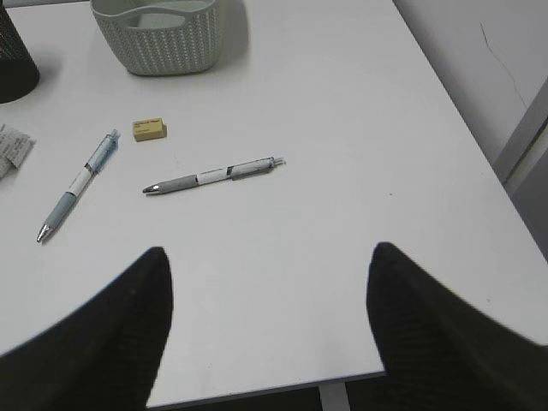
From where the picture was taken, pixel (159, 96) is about 51.0 cm away.
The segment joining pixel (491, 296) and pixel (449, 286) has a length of 3.4 cm.
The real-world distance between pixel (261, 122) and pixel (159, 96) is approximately 13.2 cm.
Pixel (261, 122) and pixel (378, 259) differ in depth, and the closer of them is pixel (378, 259).
